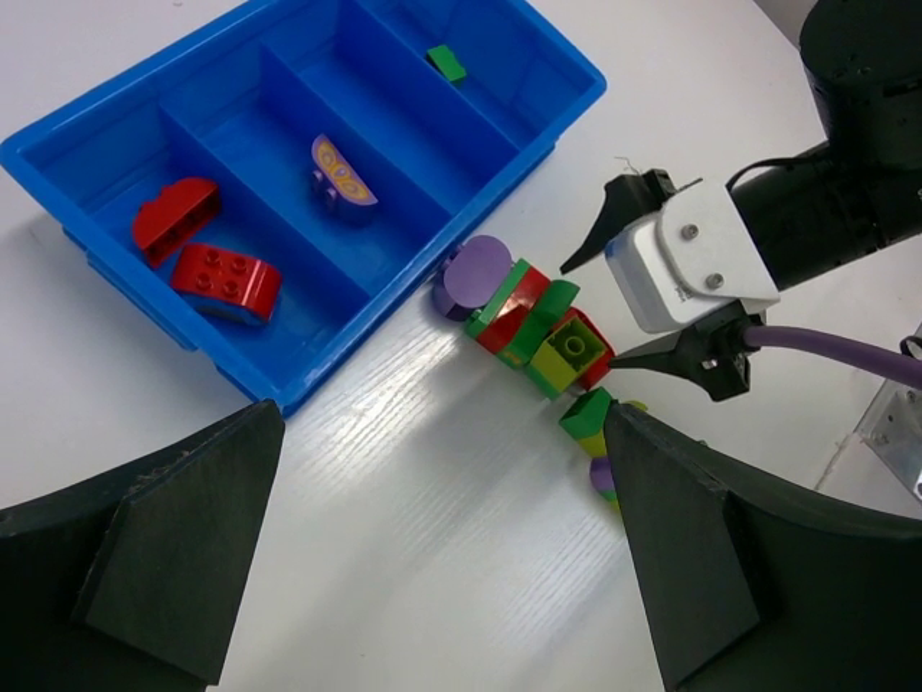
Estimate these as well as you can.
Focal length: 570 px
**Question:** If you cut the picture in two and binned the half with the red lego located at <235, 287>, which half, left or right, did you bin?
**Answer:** left

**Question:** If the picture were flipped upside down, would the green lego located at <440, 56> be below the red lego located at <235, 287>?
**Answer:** yes

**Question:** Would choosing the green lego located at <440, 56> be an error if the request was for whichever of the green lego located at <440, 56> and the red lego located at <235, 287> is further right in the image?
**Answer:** no

